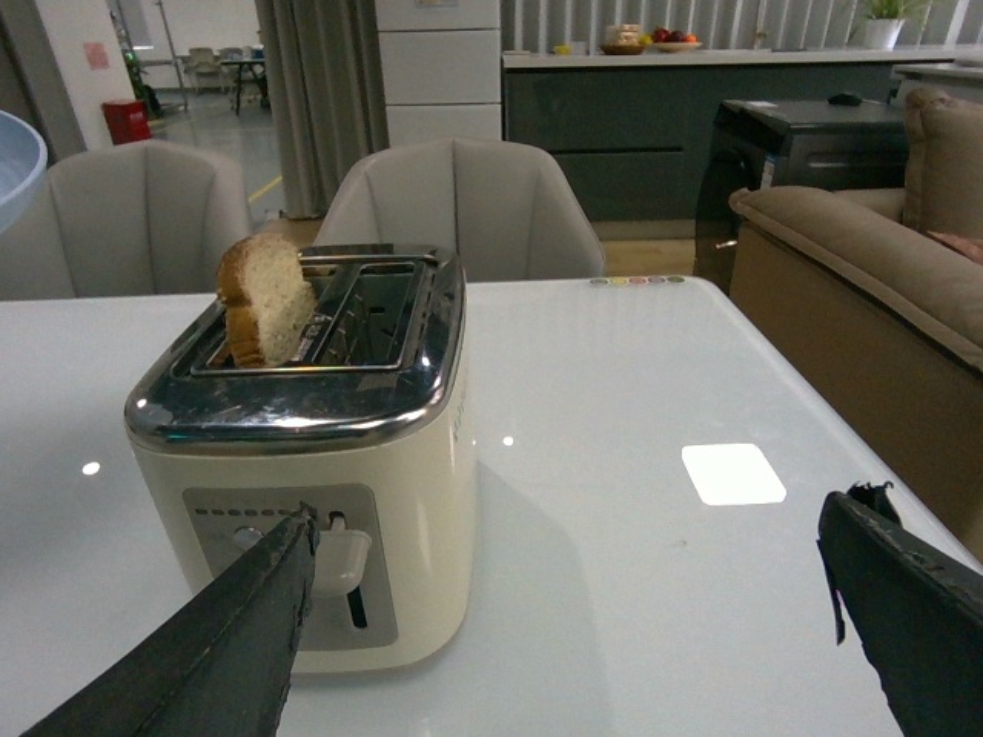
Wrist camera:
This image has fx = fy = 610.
my fingertips and the bread at (264, 292), less than 46 centimeters apart? True or false?
true
Left or right: which way must the jaws travel to line up with the toaster at (354, 430)?
left
Work out how far the toaster at (354, 430) is from the camera's viewpoint.
roughly 25.3 centimeters
